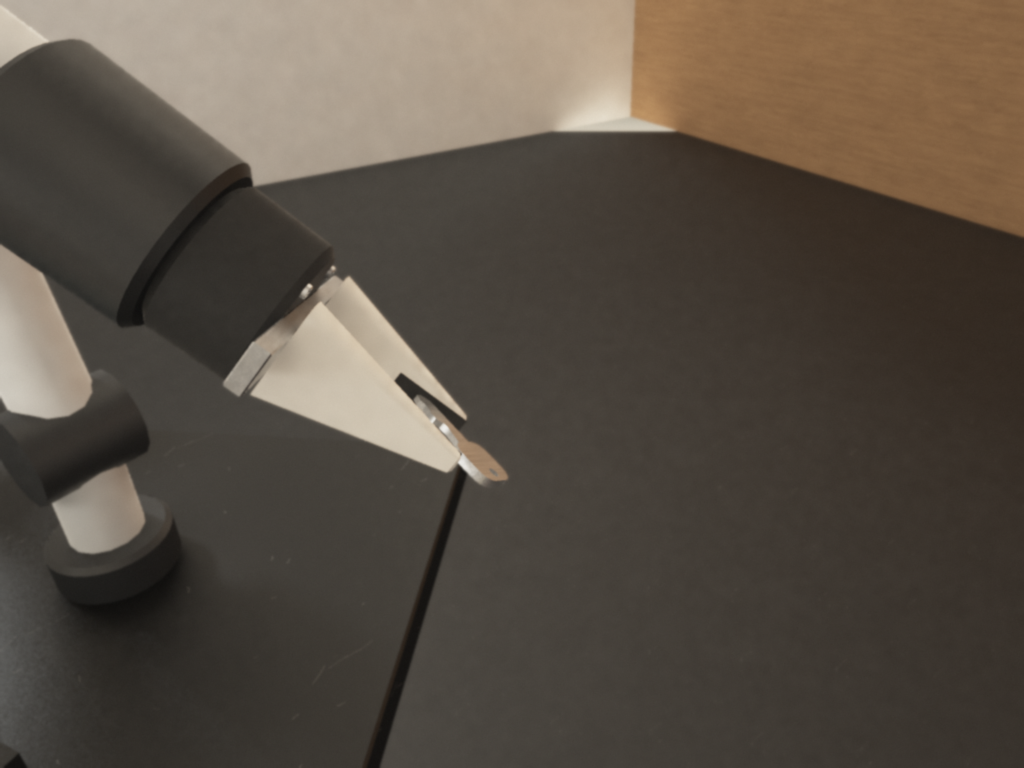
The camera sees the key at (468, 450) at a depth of 0.27 meters.
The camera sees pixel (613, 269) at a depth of 2.76 meters.
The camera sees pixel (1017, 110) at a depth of 2.78 meters.
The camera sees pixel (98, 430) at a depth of 0.52 meters.
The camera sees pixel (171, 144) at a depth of 0.23 meters.
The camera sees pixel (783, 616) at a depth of 1.42 meters.
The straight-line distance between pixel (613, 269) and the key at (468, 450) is 2.56 meters.
